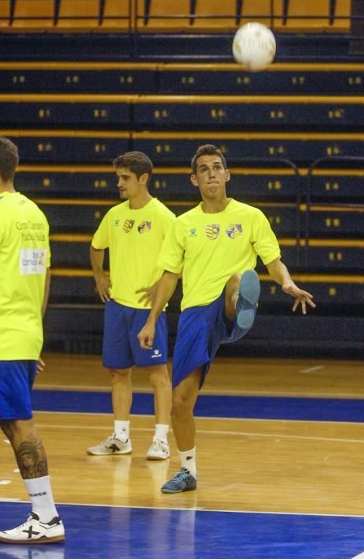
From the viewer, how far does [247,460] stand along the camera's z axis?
1437 centimetres

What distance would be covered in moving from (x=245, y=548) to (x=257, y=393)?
10040mm

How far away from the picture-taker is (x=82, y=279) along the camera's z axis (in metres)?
25.8

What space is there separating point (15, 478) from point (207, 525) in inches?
96.9

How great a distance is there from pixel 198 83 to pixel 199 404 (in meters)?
8.11

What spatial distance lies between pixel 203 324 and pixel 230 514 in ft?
4.26

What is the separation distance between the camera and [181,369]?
12.4m

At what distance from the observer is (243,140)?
1024 inches

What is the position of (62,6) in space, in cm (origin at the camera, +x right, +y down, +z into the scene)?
(-142, -325, 2813)

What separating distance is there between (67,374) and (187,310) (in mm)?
9863

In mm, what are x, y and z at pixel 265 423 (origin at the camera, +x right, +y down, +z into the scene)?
(607, 1044, 17172)

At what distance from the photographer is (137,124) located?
26.5 m

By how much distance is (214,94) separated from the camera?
26.4 metres

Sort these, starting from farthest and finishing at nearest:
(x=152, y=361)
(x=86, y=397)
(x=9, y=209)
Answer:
(x=86, y=397), (x=152, y=361), (x=9, y=209)

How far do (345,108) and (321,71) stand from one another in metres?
0.50

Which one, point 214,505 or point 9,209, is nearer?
point 9,209

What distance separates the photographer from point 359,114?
84.6 feet

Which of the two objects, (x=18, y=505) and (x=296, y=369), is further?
(x=296, y=369)

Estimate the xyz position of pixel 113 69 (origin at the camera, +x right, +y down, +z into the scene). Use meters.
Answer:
(-0.76, -2.35, 26.48)

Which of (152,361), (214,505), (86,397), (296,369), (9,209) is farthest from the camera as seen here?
(296,369)

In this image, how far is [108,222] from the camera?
1538 centimetres

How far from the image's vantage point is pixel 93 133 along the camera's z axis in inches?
1051

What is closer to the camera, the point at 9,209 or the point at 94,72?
the point at 9,209
